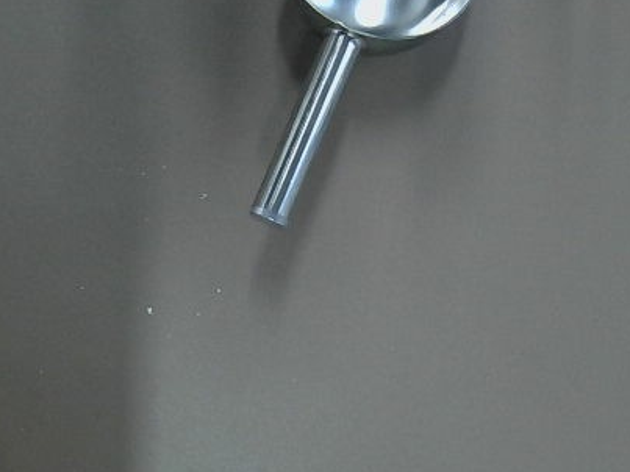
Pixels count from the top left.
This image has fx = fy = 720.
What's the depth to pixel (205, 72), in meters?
roughly 0.379 meters

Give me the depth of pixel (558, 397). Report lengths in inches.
roughly 15.5 inches

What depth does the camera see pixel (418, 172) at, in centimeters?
roughly 38.8 centimeters

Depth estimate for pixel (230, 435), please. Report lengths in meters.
roughly 0.379 meters

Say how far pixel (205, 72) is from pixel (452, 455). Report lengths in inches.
roughly 9.6 inches

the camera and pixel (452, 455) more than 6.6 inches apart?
yes

